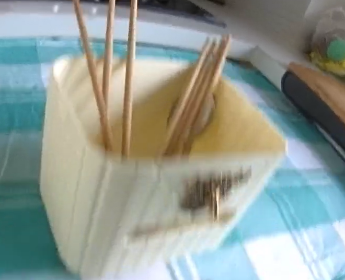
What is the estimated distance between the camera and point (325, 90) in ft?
2.04

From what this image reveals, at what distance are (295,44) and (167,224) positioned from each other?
0.89 m

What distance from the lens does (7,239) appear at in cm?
22.8

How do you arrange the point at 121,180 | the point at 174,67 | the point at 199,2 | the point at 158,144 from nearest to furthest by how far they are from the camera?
the point at 121,180 < the point at 174,67 < the point at 158,144 < the point at 199,2

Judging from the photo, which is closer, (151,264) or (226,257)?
(151,264)

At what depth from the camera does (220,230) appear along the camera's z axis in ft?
0.88

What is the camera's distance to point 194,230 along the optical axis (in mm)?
243

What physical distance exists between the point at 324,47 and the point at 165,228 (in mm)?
871

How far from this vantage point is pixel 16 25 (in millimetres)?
495

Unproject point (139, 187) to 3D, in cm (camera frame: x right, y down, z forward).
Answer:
(-1.8, 2.6, 17.2)

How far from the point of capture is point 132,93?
0.915 feet

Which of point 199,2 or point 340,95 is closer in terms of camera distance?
point 340,95

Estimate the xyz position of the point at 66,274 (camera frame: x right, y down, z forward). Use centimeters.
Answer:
(-8.1, 10.3, 22.5)

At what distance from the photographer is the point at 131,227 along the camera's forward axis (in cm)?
19.7

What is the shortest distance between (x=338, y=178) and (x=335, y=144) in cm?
8.9

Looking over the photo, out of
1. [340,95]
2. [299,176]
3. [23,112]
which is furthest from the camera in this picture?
[340,95]

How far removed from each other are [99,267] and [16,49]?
418mm

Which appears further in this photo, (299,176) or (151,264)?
(299,176)

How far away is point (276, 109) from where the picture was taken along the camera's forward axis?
62.7cm

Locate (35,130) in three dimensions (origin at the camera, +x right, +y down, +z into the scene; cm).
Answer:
(-15.4, -1.5, 34.4)

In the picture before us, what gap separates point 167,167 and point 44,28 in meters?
0.47

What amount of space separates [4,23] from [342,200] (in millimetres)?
628

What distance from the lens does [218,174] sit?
0.652 ft
